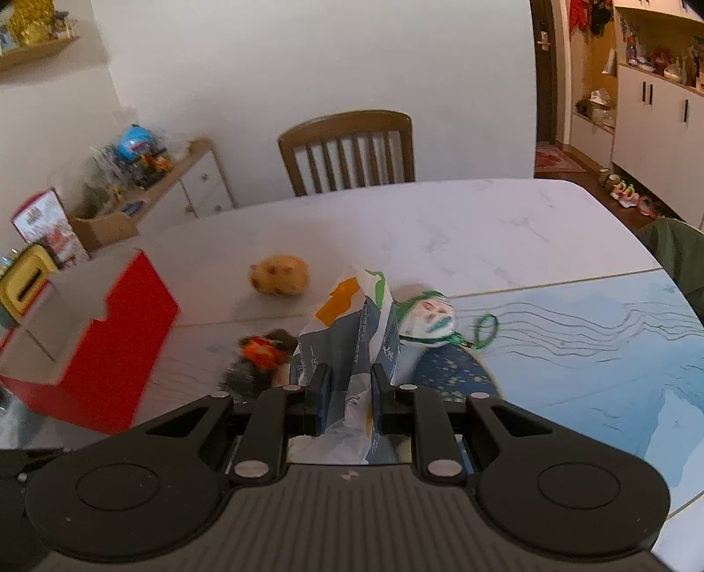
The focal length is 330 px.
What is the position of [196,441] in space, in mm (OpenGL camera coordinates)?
(-33, -32, -62)

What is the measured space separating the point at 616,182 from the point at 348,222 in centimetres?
229.8

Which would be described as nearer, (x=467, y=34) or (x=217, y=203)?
(x=467, y=34)

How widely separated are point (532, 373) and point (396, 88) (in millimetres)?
1075

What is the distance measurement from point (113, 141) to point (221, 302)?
108.8cm

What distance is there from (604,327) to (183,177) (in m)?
1.108

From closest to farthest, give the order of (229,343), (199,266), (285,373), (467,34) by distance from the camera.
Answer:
(285,373), (229,343), (199,266), (467,34)

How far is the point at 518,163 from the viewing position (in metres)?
1.149

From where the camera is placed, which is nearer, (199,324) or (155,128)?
(199,324)

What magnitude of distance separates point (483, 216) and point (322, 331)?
1.259ft

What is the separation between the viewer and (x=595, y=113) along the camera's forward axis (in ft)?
5.750

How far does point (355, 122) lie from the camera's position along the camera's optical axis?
3.178ft

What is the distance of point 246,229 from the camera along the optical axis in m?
0.551

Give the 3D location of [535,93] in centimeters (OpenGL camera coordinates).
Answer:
(71.3, 76.8, -93.8)

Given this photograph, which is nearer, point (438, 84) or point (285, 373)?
point (285, 373)

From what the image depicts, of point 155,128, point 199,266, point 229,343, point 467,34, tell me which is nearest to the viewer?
point 229,343

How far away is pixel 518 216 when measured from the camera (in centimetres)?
43.8

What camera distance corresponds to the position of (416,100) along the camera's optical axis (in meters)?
1.015

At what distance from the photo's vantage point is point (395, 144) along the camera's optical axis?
104.0 cm

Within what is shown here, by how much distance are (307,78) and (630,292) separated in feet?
3.666

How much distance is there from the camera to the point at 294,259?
0.374 metres

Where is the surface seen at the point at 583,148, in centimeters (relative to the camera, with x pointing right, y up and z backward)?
(198.0, 122.8, -206.4)

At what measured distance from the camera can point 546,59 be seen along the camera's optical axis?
74.20 inches
